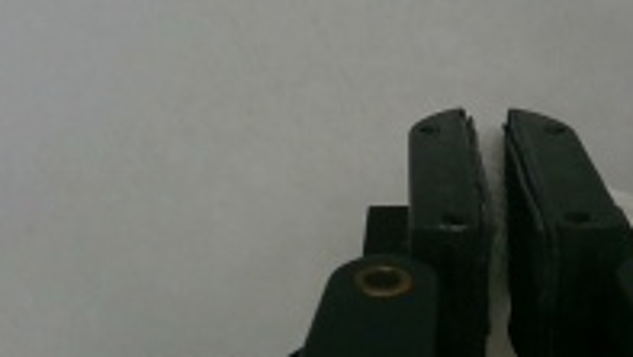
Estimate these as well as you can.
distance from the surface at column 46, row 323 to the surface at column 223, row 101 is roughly 58 mm
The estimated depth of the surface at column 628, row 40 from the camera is 146 mm.
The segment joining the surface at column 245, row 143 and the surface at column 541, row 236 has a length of 91 mm.
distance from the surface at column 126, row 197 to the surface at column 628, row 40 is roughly 116 mm
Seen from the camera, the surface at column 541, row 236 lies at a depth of 77 mm.
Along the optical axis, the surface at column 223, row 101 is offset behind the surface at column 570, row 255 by 90 mm.
